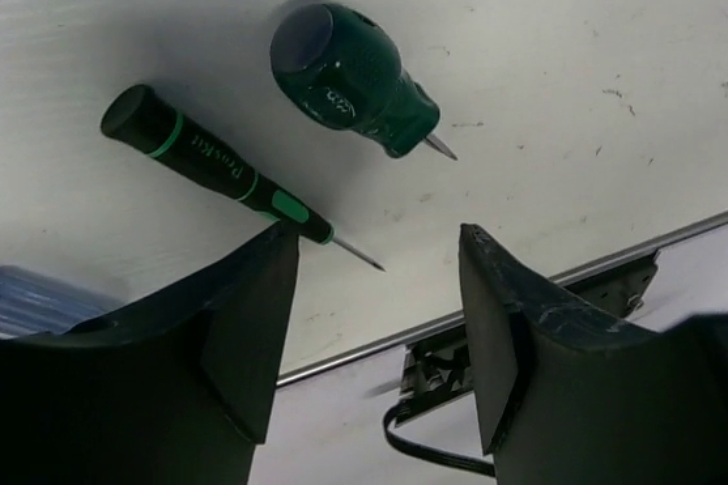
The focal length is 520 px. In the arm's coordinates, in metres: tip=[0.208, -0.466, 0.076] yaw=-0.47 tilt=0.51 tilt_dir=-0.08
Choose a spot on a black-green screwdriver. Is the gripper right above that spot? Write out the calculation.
Black-green screwdriver: pixel (139, 119)
Spot straight below the gripper: (313, 137)
Gap right in the image: about -0.052 m
Gap up in the image: about 0.030 m
Image right, in the arm's axes = (cos(yaw), sin(yaw)) = (cos(-0.47), sin(-0.47)) = (0.892, -0.453)
Image up, in the arm's axes = (-sin(yaw), cos(yaw)) = (0.453, 0.892)
Move = gap right * image right + gap up * image up = -0.052 * (0.892, -0.453) + 0.030 * (0.453, 0.892) = (-0.033, 0.050) m
New position = tip + move = (0.208, -0.466) + (-0.033, 0.050) = (0.175, -0.416) m
Length of the move = sqrt((-0.033)^2 + 0.050^2) = 0.060 m
Lined up (within 0.02 m)? 0.060 >= 0.02, so no
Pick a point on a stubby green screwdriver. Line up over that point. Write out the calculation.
Stubby green screwdriver: pixel (336, 66)
Spot straight below the gripper: (313, 137)
Gap right in the image: about 0.001 m
Gap up in the image: about 0.043 m
Image right, in the arm's axes = (cos(yaw), sin(yaw)) = (cos(-0.47), sin(-0.47)) = (0.892, -0.453)
Image up, in the arm's axes = (-sin(yaw), cos(yaw)) = (0.453, 0.892)
Move = gap right * image right + gap up * image up = 0.001 * (0.892, -0.453) + 0.043 * (0.453, 0.892) = (0.020, 0.038) m
New position = tip + move = (0.208, -0.466) + (0.020, 0.038) = (0.228, -0.428) m
Length of the move = sqrt(0.020^2 + 0.038^2) = 0.043 m
Lined up to begin with (within 0.02 m)? 0.043 >= 0.02, so no
